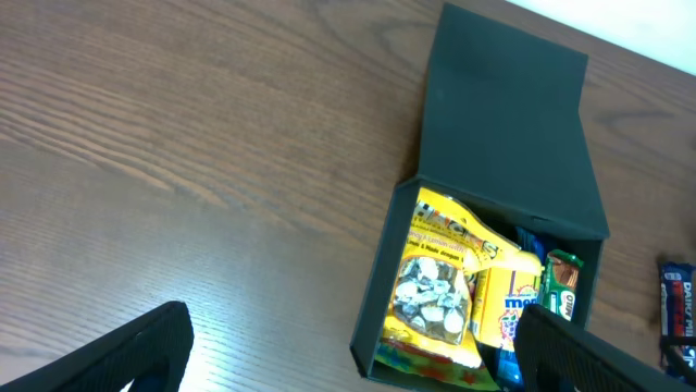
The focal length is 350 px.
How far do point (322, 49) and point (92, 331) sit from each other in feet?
1.244

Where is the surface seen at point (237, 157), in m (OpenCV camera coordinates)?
(-0.122, -0.042, 0.380)

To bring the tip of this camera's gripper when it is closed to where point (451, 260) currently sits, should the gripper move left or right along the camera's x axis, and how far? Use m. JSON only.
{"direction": "right", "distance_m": 0.093}

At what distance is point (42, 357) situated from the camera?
33.7cm

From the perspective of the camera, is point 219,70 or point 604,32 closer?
point 219,70

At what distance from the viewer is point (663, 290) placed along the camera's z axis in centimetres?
42.2

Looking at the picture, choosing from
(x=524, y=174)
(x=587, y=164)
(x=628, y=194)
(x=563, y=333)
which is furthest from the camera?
(x=628, y=194)

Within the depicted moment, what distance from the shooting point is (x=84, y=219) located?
353 millimetres

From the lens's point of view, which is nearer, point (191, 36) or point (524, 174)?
point (524, 174)

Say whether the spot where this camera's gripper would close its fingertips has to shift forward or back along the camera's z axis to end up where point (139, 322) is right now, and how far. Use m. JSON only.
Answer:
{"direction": "back", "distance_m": 0.018}

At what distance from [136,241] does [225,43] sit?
0.233 m

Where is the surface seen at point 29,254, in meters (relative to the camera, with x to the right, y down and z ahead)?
(-0.316, 0.057, 0.344)

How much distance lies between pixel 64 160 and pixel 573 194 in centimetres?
51.8

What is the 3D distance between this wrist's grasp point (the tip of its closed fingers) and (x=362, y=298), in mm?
297

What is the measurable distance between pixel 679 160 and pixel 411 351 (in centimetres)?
43.0

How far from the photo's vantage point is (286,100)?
393 millimetres

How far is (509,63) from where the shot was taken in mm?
430

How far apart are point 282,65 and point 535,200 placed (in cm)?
30.2

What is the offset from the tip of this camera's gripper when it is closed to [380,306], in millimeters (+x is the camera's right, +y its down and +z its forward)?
(28, 67, 229)

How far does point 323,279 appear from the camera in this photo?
379 mm

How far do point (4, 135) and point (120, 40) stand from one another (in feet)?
0.483

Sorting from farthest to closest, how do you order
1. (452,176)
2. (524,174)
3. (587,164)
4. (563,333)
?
(587,164)
(524,174)
(452,176)
(563,333)

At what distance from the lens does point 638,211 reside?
0.438 m

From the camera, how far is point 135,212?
36.0 centimetres

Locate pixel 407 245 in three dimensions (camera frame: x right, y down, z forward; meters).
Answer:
(0.054, 0.047, 0.339)

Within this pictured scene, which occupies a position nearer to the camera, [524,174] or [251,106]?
[524,174]

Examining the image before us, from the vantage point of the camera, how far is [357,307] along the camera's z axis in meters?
0.381
